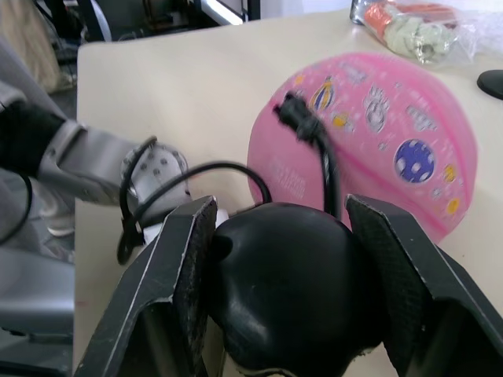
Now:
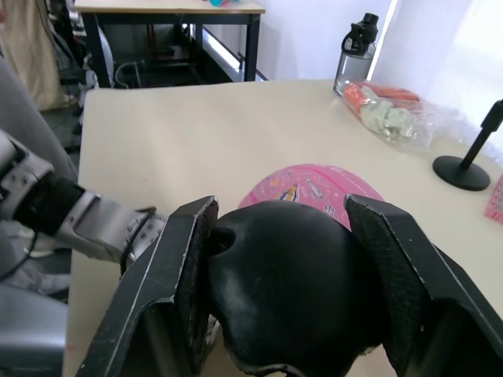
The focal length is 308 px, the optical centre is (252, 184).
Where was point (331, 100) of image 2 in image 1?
[348, 29]
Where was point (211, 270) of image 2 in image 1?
on the gripper
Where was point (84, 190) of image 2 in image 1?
[64, 120]
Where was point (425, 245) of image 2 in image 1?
on the gripper
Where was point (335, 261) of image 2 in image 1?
on the gripper
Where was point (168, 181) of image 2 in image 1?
[171, 124]
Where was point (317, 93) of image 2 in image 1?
[332, 24]
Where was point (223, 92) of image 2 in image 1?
[226, 33]
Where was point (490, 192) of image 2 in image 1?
out of view
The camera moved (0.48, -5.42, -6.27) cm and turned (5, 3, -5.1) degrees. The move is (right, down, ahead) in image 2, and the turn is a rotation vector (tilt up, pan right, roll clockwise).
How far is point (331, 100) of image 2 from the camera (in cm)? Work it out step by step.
In image 1: (348, 29)
Lens distortion: small
Corrected for the turn = (348, 29) rotated by (-5, -3, 5.1) degrees = (339, 71)
Parallax in y = 71 - 100 = -29 px
Pixels from centre = 71 - 184 = -113 px
Depth = (focal length · move down - pixels from centre · move ahead) / parallax = (308 · (-5.42) - (-113) · (-6.27)) / (-29) = (-1669.36 - 708.51) / (-29) = -2377.87 / (-29) = 82.0 cm
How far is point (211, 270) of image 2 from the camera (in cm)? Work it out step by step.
In image 1: it moves with the camera, so can't triangulate
Depth by eye ≈ 7.2 cm
